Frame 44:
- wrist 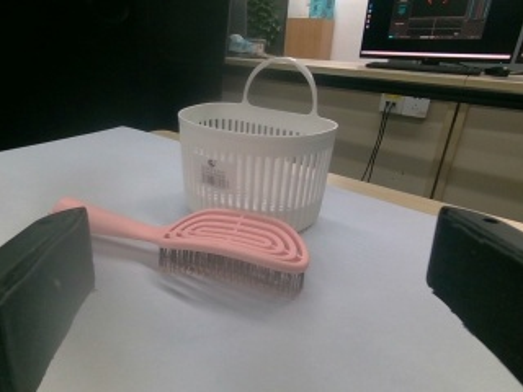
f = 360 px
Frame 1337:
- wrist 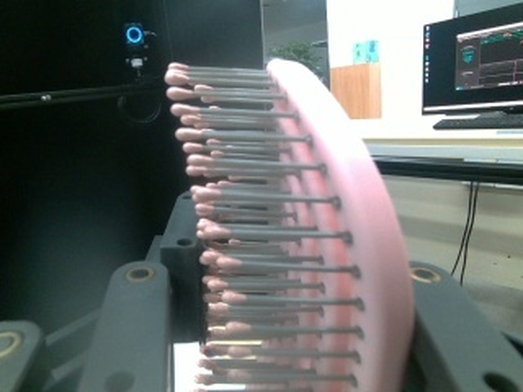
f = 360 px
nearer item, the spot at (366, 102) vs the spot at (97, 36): the spot at (97, 36)
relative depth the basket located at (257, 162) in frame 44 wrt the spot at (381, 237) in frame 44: -5 cm
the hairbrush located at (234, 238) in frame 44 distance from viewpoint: 27 cm
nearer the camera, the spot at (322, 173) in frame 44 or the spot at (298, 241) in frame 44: the spot at (298, 241) in frame 44
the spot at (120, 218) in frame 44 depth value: 29 cm
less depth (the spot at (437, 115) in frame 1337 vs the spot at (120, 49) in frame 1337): the spot at (120, 49) in frame 1337
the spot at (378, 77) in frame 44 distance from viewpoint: 138 cm
